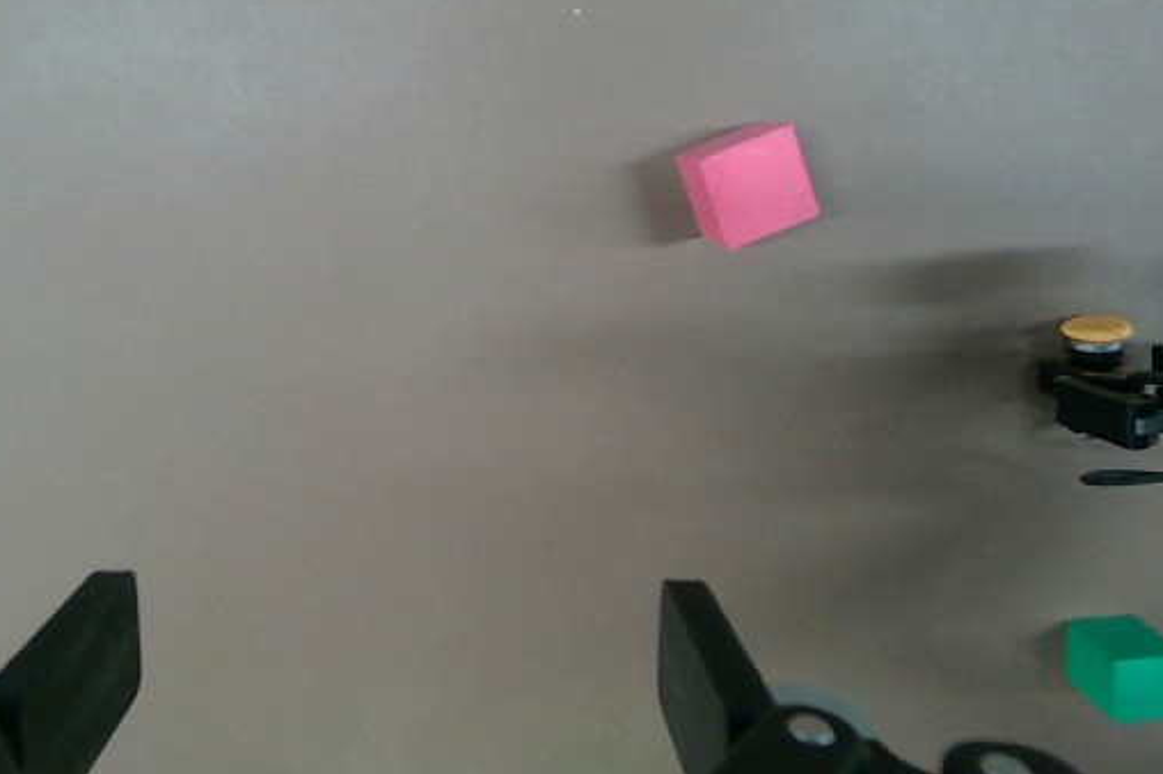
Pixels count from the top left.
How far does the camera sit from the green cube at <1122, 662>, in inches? Somewhere near 24.0 inches.
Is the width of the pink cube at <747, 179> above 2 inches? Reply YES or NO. YES
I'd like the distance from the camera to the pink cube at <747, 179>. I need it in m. 0.534 meters, roughly.
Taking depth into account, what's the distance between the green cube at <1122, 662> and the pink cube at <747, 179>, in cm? roughly 44.0 centimeters
